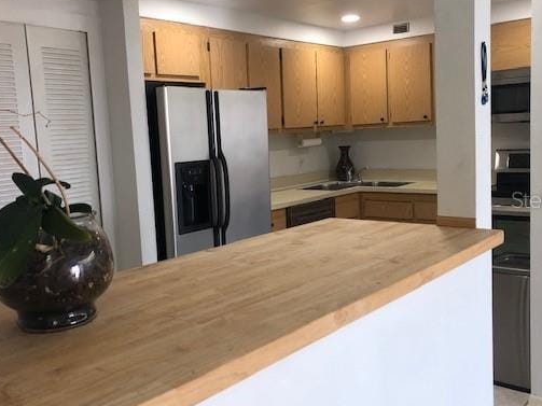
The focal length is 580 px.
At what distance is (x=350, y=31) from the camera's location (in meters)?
5.20

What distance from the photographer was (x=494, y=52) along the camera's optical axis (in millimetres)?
4364

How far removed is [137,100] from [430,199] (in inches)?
95.2

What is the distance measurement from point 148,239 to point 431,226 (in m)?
1.73

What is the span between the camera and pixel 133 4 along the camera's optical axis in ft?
9.92

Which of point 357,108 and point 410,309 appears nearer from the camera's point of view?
point 410,309

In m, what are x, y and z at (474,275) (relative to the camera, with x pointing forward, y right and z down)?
(1.74, 0.61, 0.21)

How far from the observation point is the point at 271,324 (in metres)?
1.00

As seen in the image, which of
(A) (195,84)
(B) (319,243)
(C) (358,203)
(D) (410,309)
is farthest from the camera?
(C) (358,203)

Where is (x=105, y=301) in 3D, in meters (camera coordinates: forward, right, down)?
(1.18, -0.34, 0.20)

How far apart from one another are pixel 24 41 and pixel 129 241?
114 cm

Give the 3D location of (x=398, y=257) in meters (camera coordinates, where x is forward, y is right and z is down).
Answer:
(1.48, 0.32, 0.14)

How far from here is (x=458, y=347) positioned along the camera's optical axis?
1.66m

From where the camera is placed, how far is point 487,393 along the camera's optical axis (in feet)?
6.05

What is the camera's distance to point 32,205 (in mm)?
920

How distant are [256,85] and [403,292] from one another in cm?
328

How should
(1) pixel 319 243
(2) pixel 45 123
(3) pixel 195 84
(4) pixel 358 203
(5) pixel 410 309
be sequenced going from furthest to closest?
(4) pixel 358 203 > (3) pixel 195 84 > (2) pixel 45 123 > (1) pixel 319 243 > (5) pixel 410 309

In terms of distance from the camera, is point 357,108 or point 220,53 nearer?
point 220,53

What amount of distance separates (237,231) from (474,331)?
6.36 feet

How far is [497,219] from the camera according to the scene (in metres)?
3.25

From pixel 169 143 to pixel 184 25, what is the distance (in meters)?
1.10

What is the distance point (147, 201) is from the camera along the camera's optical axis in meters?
3.15

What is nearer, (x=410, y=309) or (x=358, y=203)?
(x=410, y=309)
